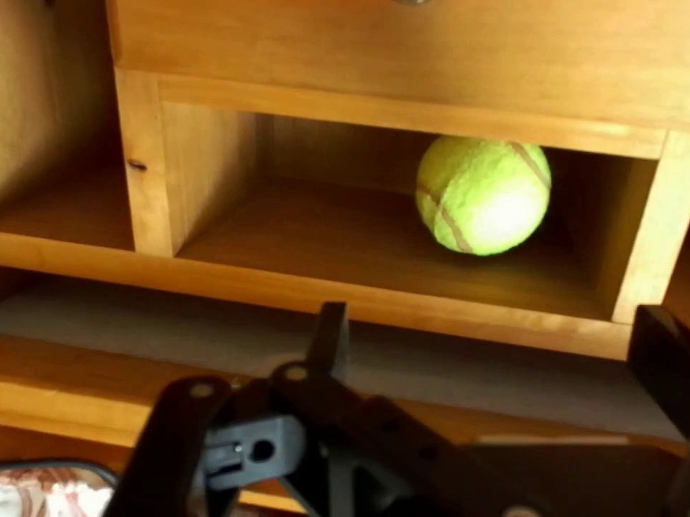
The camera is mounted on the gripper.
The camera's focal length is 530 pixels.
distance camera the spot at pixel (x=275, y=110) About 21.3 centimetres
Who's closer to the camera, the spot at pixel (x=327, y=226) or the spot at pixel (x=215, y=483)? The spot at pixel (x=215, y=483)
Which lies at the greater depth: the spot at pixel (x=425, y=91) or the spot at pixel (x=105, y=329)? The spot at pixel (x=105, y=329)
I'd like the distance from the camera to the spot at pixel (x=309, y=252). About 26.9 centimetres
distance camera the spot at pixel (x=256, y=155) About 32.8 centimetres
